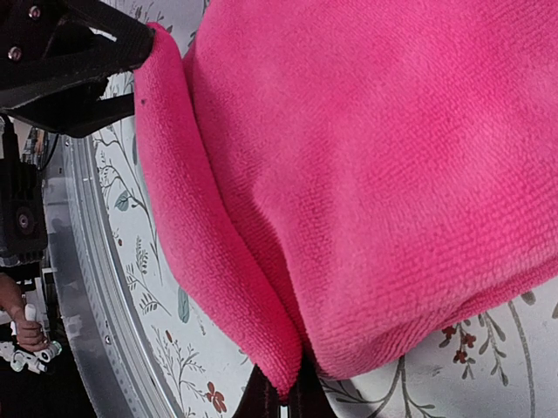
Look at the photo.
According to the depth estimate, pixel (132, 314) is 19.9 cm from the camera.
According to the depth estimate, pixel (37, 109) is 11.7 cm from the camera.
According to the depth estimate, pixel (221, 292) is 7.8 cm from the camera.
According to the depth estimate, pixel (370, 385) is 8.1 cm from the camera.
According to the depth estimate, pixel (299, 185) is 7.9 cm from the camera.
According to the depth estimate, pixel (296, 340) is 7.7 cm from the camera.
